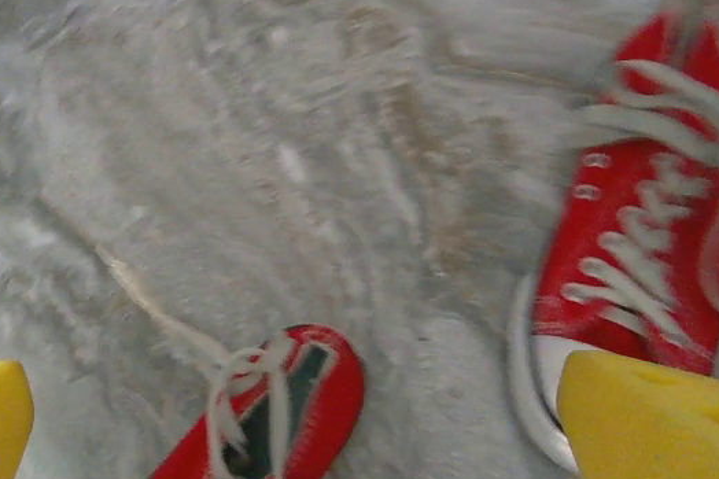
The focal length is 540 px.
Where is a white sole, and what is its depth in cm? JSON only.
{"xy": [541, 427], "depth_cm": 24.1}
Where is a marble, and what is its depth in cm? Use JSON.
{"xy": [284, 84], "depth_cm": 39.7}
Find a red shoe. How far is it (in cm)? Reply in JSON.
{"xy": [284, 402], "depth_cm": 24.4}
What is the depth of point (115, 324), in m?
0.35
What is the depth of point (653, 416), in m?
0.07
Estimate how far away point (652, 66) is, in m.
0.26
